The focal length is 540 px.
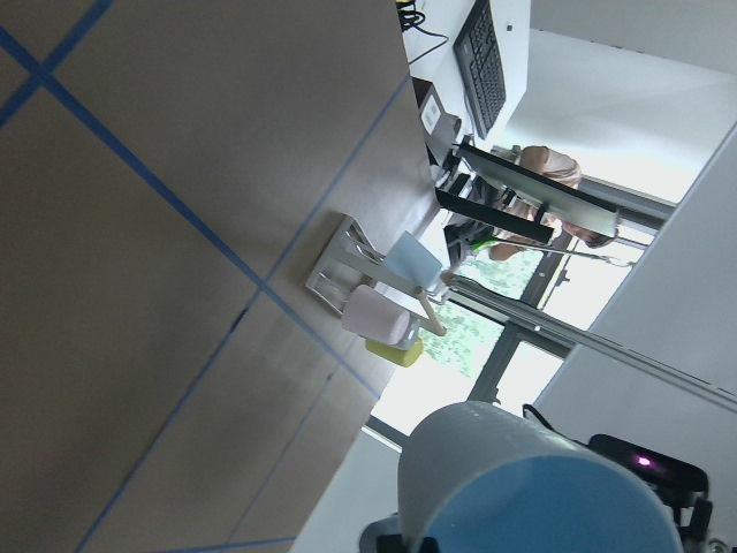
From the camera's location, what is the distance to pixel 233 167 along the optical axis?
591 millimetres

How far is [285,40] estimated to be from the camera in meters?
0.578

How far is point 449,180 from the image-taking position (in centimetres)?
144.9

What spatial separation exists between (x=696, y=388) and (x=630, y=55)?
1.473 meters

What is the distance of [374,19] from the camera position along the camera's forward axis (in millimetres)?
706

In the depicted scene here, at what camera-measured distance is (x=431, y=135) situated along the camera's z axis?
1.137m

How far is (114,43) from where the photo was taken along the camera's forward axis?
1.355 ft

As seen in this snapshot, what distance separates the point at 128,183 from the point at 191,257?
13.0 cm

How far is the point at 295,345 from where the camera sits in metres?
0.913

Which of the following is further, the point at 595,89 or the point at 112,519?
the point at 595,89

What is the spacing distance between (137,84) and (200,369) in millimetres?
376

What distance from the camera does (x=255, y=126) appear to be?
0.592 metres

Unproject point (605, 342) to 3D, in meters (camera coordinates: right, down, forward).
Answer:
(0.596, 0.159, 1.352)

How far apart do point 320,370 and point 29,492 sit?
585mm

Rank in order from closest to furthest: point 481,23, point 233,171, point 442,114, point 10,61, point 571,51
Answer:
1. point 10,61
2. point 233,171
3. point 442,114
4. point 481,23
5. point 571,51

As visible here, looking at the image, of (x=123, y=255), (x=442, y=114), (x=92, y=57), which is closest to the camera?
(x=92, y=57)

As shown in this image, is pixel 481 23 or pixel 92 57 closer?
pixel 92 57

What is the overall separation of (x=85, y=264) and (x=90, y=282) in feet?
0.067

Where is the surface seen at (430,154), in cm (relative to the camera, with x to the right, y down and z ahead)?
(13.6, -27.9, 119.6)

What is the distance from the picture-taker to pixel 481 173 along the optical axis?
1.191 metres

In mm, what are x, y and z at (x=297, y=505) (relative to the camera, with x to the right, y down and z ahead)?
(-174, 550, 1307)

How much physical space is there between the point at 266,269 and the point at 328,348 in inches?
13.97

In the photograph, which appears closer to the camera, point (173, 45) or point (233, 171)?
point (173, 45)
